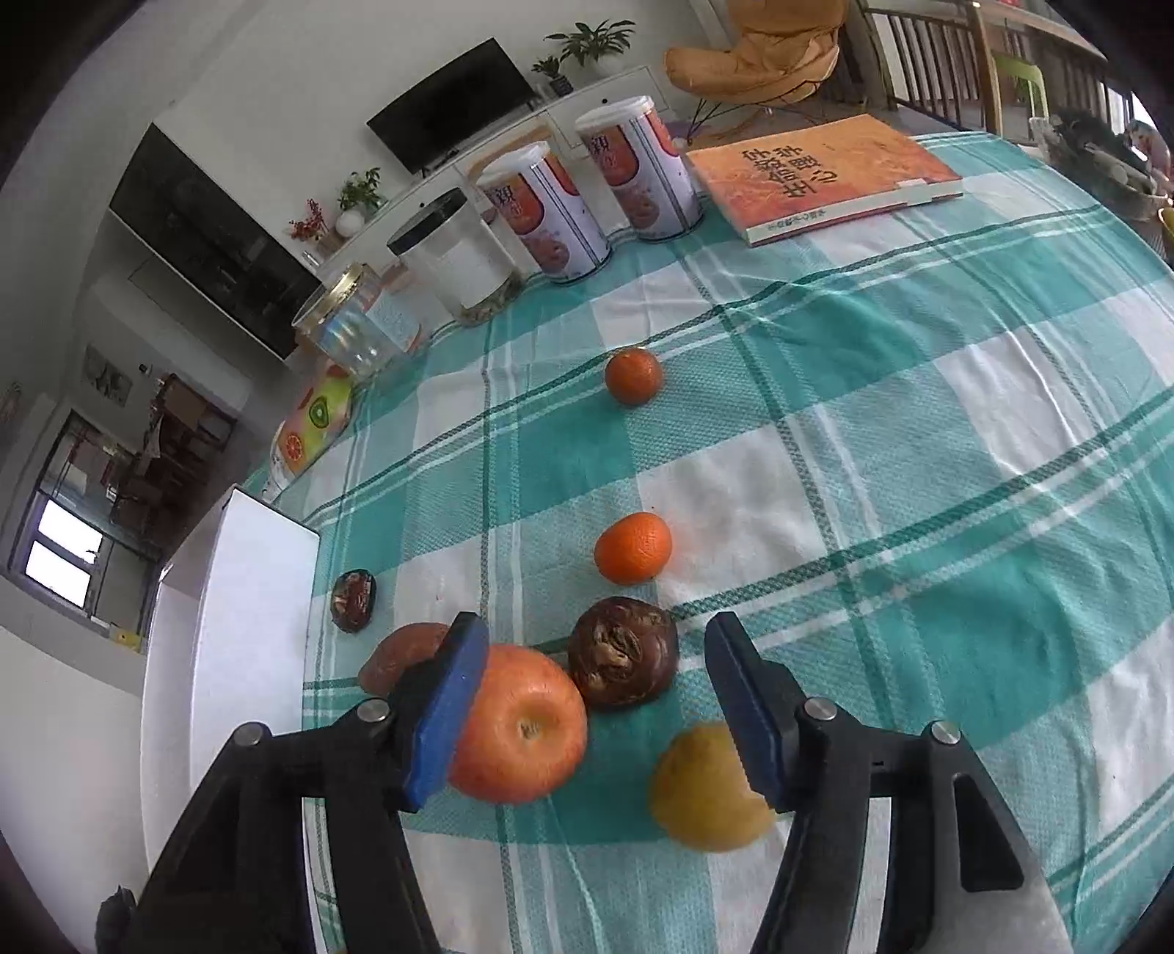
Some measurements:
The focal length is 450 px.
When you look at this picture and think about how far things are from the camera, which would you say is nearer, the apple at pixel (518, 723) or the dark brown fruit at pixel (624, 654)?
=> Looks like the apple.
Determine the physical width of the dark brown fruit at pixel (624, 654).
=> Best guess: 45 millimetres.
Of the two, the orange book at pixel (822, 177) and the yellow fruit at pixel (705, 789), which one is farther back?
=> The farther one is the orange book.
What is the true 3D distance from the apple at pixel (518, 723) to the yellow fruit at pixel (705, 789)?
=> Approximately 68 millimetres.
